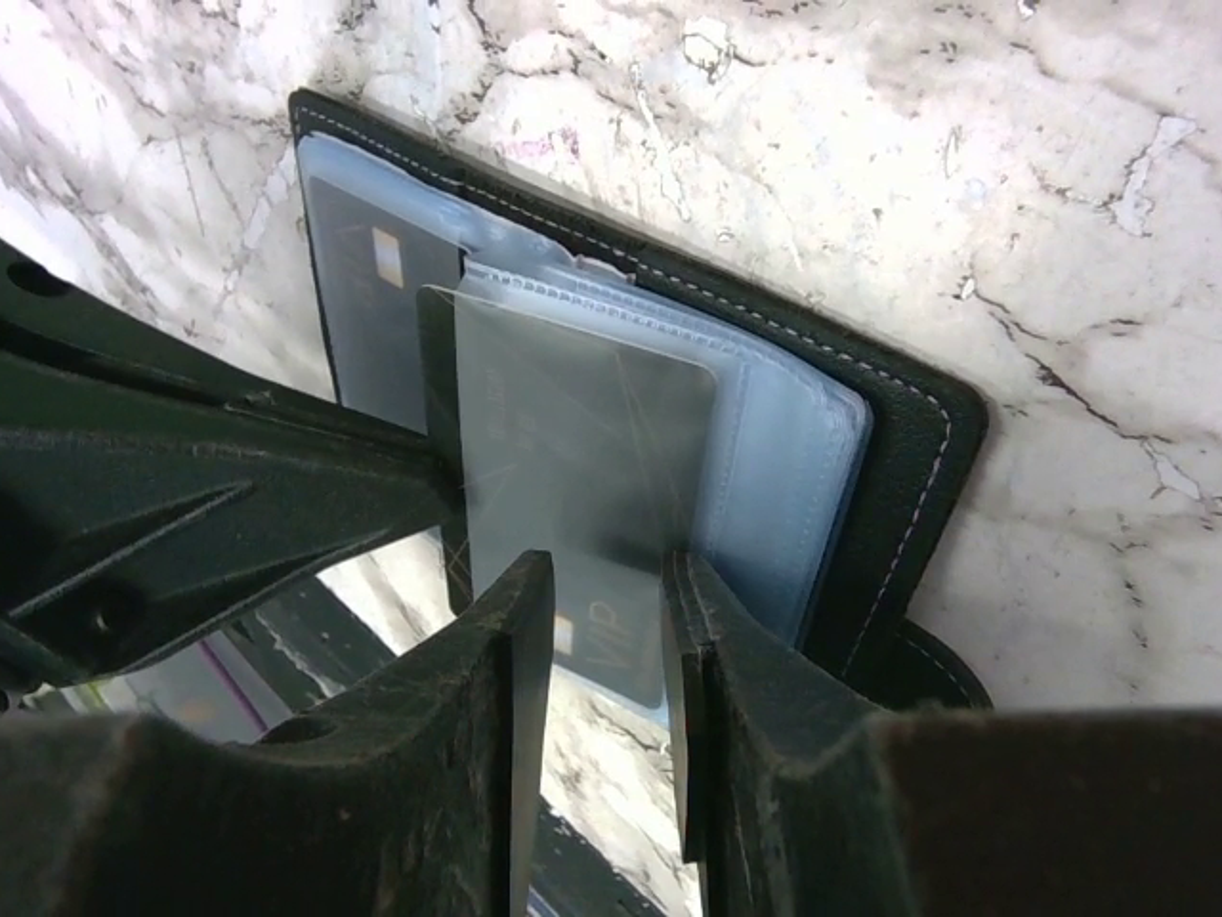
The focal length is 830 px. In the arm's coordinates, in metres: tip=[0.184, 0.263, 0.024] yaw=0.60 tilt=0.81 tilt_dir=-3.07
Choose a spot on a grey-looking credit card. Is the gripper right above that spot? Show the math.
Grey-looking credit card: pixel (585, 409)
Spot straight below the gripper: (639, 548)
Error right in the image: about -0.011 m
Error up in the image: about 0.025 m
Image right, in the arm's axes = (cos(yaw), sin(yaw)) = (cos(0.60), sin(0.60)) = (0.825, 0.565)
Image up, in the arm's axes = (-sin(yaw), cos(yaw)) = (-0.565, 0.825)
Move = error right * image right + error up * image up = -0.011 * (0.825, 0.565) + 0.025 * (-0.565, 0.825) = (-0.023, 0.014) m
Goal = tip + move = (0.184, 0.263) + (-0.023, 0.014) = (0.161, 0.277) m
Length of the move = sqrt((-0.023)^2 + 0.014^2) = 0.027 m
Lined up (within 0.02 m)? 0.027 >= 0.02, so no
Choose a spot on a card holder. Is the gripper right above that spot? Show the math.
Card holder: pixel (927, 409)
Spot straight below the gripper: (639, 548)
Error right in the image: about 0.048 m
Error up in the image: about 0.041 m
Image right, in the arm's axes = (cos(yaw), sin(yaw)) = (cos(0.60), sin(0.60)) = (0.825, 0.565)
Image up, in the arm's axes = (-sin(yaw), cos(yaw)) = (-0.565, 0.825)
Move = error right * image right + error up * image up = 0.048 * (0.825, 0.565) + 0.041 * (-0.565, 0.825) = (0.016, 0.061) m
Goal = tip + move = (0.184, 0.263) + (0.016, 0.061) = (0.200, 0.324) m
Length of the move = sqrt(0.016^2 + 0.061^2) = 0.063 m
Lined up (within 0.02 m)? 0.063 >= 0.02, so no
